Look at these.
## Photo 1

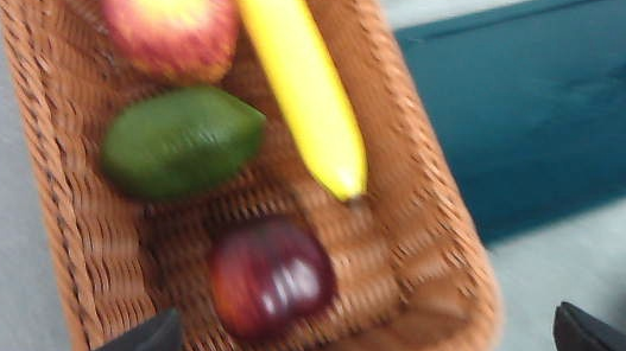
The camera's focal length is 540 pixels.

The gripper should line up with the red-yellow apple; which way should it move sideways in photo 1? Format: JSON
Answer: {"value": "left"}
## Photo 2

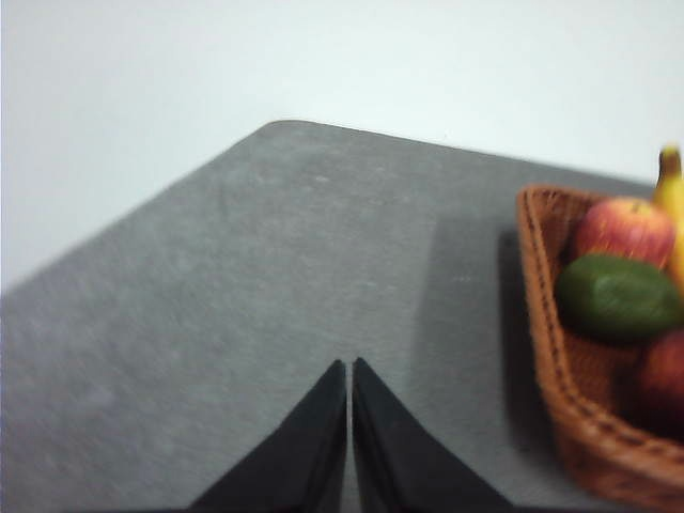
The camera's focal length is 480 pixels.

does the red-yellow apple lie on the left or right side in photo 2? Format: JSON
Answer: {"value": "right"}
